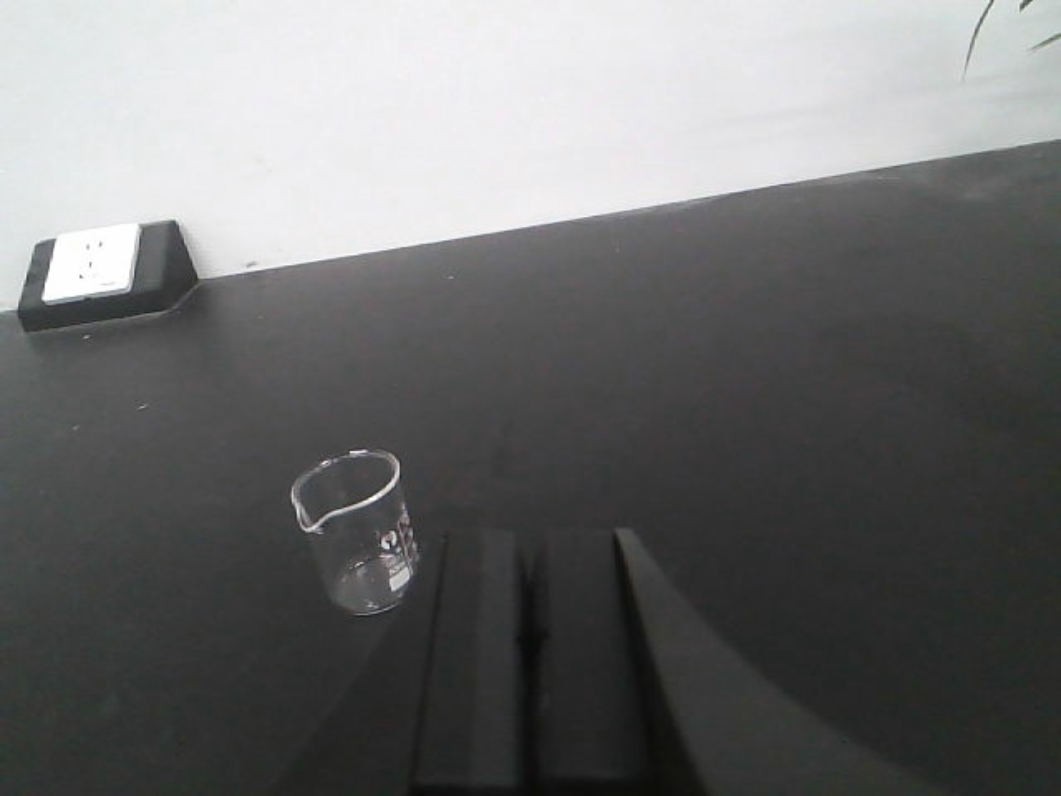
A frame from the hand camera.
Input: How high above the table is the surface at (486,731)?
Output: Roughly 7.1 in.
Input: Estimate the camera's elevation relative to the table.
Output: Roughly 9.6 in.
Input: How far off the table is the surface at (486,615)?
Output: Roughly 7.0 in.
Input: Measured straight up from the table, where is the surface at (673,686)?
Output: Roughly 7.0 in.
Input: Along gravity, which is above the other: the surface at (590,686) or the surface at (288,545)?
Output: The surface at (590,686).
